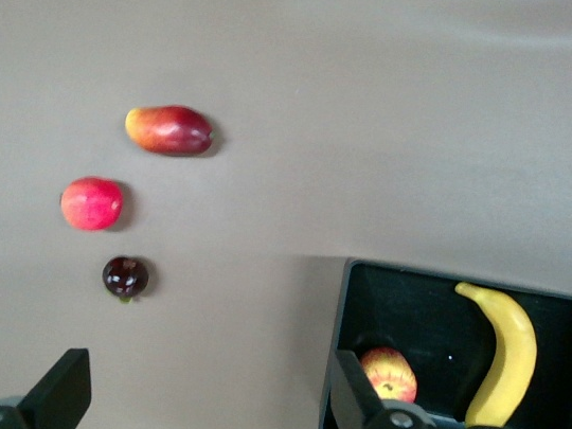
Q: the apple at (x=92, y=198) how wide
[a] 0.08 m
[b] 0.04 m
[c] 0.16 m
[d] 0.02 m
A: a
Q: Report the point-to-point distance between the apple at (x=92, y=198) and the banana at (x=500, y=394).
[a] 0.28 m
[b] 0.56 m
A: b
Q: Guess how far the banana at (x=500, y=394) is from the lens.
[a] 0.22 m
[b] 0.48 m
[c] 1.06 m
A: b
